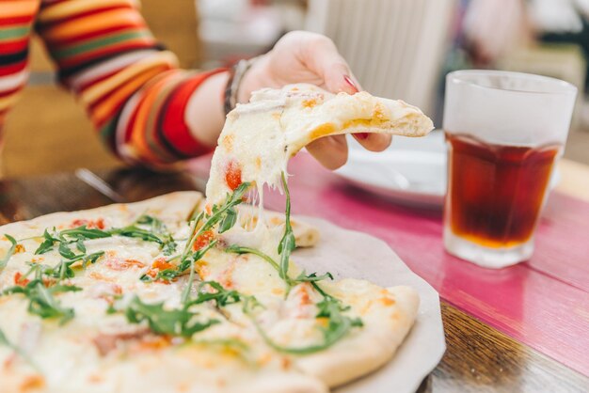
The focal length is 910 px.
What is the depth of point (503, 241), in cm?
65.8
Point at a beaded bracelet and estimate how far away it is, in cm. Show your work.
Location: (235, 83)
Edge pixels: (225, 114), (246, 59)
Span in the image = sqrt((246 - 225)**2 + (114 - 59)**2) = 59 px
True span ~ 4.9 cm
Depth = focal length * true span / span in the image = 910 * 4.9 / 59 = 75.6 cm
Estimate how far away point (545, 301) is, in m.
0.607
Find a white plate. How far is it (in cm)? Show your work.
Location: (405, 169)
Edge pixels: (337, 169), (559, 177)
Span in the image = sqrt((559 - 337)**2 + (177 - 169)**2) = 222 px
True span ~ 19.4 cm
Depth = focal length * true span / span in the image = 910 * 19.4 / 222 = 79.5 cm
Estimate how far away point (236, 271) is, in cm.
57.7
